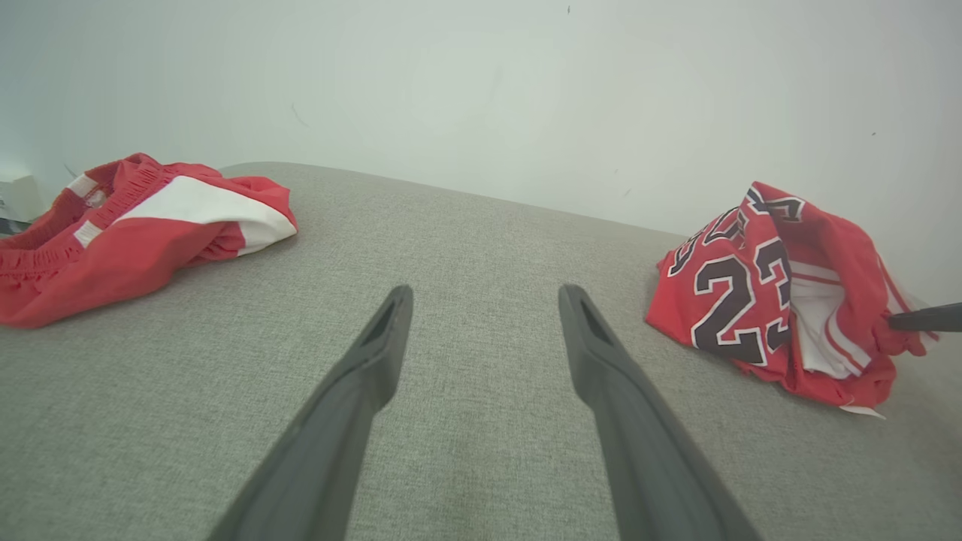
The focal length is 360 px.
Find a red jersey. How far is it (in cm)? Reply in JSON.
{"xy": [775, 288], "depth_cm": 23.6}
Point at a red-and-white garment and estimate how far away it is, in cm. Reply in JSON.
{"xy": [128, 225], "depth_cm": 20.8}
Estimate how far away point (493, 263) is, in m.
0.314
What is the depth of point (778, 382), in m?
0.254
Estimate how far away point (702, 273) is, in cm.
26.6
